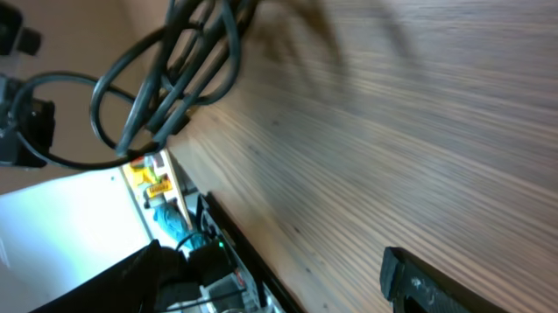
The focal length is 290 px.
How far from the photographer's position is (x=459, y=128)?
0.358ft

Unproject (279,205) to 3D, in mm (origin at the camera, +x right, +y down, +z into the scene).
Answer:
(0, 49, 288)

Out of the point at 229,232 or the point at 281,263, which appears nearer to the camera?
the point at 281,263

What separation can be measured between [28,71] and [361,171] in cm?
81.4

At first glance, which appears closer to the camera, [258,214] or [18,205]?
[258,214]

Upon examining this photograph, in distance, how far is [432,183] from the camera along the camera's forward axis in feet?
0.420

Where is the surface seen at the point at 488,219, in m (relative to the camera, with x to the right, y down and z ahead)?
(0.082, 0.025, 0.112)

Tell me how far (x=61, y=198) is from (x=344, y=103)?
9.143 feet

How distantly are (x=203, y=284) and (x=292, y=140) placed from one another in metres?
0.301

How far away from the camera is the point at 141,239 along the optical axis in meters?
2.630

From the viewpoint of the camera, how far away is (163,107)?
15.2 cm

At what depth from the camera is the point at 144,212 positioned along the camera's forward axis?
2.502m

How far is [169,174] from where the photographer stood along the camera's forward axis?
6.873ft

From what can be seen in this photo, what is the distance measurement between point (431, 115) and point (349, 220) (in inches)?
3.83

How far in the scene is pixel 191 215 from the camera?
239.8 centimetres

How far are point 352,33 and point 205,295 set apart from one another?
0.411 meters

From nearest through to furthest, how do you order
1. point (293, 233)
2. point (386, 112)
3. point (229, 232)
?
point (386, 112)
point (293, 233)
point (229, 232)

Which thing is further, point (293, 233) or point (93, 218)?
point (93, 218)

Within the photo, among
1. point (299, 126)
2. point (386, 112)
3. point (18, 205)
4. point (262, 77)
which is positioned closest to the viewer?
point (386, 112)

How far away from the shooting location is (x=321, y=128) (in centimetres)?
18.3

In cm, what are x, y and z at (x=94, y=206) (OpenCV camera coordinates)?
(-157.1, 42.8, 237.5)

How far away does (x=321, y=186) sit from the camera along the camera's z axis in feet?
0.683

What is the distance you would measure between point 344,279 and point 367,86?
0.520 ft
